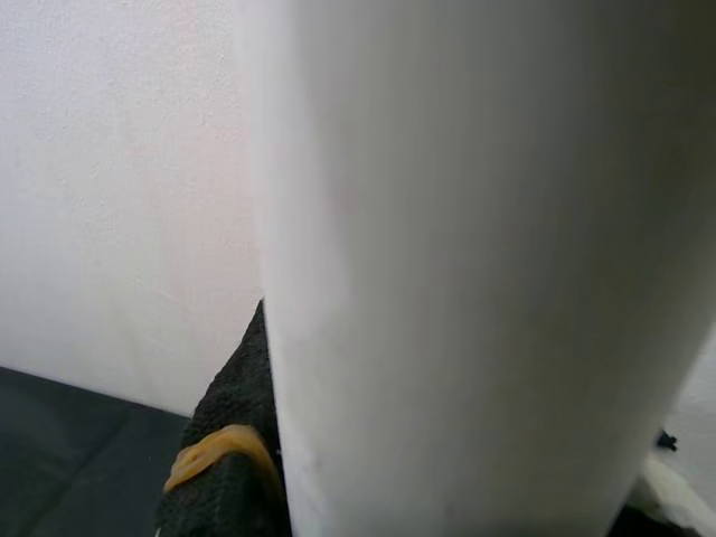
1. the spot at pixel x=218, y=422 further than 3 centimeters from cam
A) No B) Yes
B
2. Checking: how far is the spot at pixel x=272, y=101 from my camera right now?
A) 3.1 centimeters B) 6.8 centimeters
B
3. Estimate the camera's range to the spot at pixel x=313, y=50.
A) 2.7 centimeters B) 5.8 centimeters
B
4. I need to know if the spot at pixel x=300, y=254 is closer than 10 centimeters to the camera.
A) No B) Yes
B
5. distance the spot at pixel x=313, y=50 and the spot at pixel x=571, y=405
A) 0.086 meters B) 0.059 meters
B
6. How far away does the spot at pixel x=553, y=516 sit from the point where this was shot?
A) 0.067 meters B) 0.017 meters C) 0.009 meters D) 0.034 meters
A
